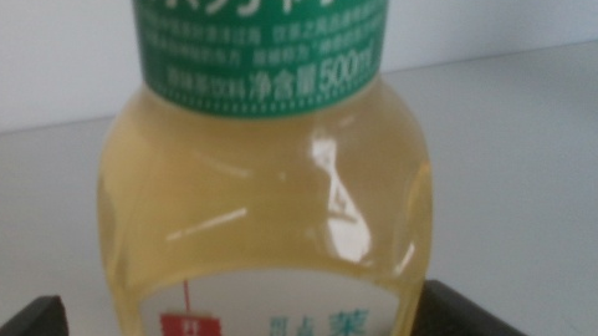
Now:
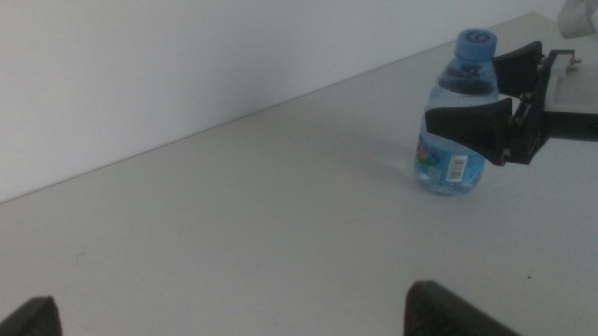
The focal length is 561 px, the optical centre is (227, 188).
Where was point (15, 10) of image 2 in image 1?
out of view
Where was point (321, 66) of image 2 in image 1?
out of view
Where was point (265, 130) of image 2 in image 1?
[526, 81]
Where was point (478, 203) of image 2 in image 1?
out of view
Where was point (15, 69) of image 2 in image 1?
out of view
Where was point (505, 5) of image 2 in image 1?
out of view
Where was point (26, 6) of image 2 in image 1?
out of view
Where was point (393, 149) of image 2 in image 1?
out of view
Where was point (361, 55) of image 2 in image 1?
out of view
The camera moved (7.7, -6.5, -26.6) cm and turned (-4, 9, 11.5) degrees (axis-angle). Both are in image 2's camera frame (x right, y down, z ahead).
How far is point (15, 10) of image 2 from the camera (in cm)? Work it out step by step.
Match in image 1: out of view, so can't triangulate
Depth by eye ≈ 50.5 cm
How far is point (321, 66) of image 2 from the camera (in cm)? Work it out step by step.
Match in image 1: out of view, so can't triangulate
Depth by eye ≈ 69.8 cm
